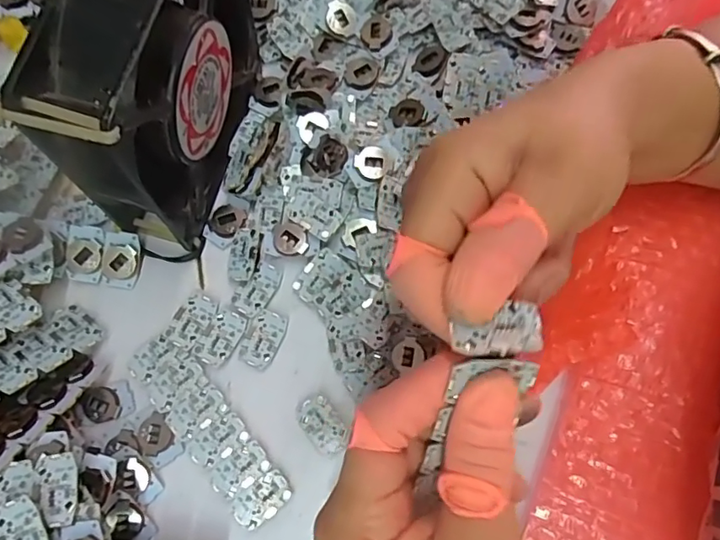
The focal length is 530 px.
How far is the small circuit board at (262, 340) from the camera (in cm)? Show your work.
Opposite edges: (275, 312), (251, 367)
Real size ≈ 3.1 cm
Apparent size = √((275 − 251)² + (367 − 312)²) = 60 px
Distance from the camera = focal length × real size / apparent size = 530 × 3.1 / 60 = 27.4 cm
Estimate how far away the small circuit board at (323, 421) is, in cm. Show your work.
Opposite edges: (304, 400), (343, 452)
Real size ≈ 3.3 cm
Apparent size = √((343 − 304)² + (452 − 400)²) = 65 px
Distance from the camera = focal length × real size / apparent size = 530 × 3.3 / 65 = 26.9 cm
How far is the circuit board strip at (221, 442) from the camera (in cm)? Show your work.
Opposite edges: (145, 343), (273, 517)
Real size ≈ 10.9 cm
Apparent size = √((273 − 145)² + (517 − 343)²) = 216 px
Distance from the camera = focal length × real size / apparent size = 530 × 10.9 / 216 = 26.7 cm
